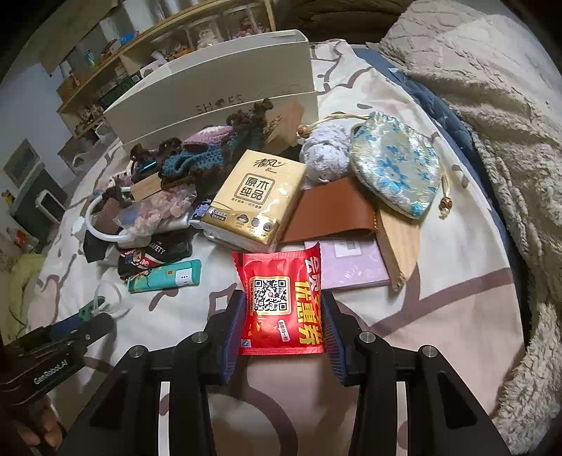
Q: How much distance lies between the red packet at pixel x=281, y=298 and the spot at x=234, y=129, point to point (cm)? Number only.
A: 13.3
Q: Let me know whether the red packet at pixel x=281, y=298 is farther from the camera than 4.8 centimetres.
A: yep
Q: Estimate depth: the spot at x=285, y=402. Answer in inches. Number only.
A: 4.2
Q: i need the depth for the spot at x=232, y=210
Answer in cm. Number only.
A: 14.1
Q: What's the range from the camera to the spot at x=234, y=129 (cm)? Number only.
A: 15.5
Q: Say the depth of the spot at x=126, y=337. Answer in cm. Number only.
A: 13.9
